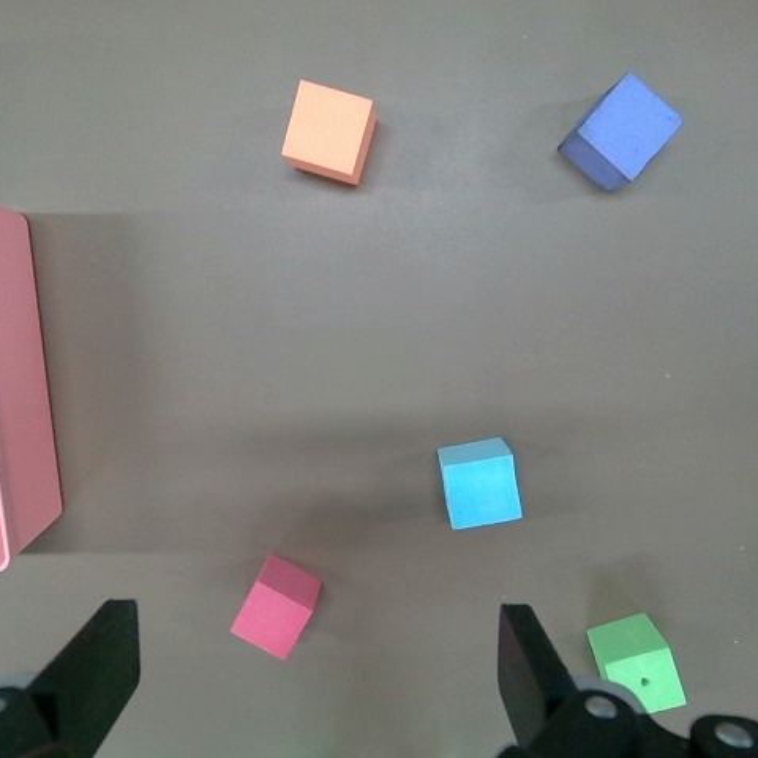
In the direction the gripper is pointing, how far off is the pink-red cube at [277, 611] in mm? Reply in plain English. Close to 382 mm.
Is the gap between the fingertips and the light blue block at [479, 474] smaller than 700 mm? Yes
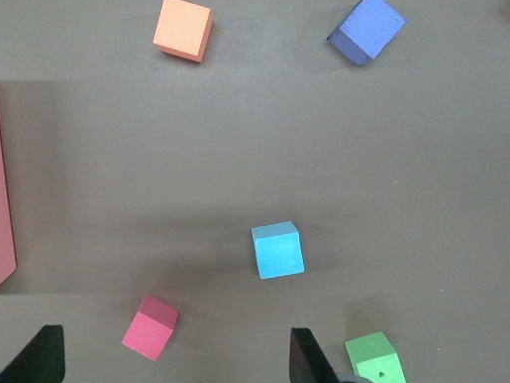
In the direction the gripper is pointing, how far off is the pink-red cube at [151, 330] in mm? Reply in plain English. Close to 382 mm.
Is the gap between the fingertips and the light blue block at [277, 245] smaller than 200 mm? No
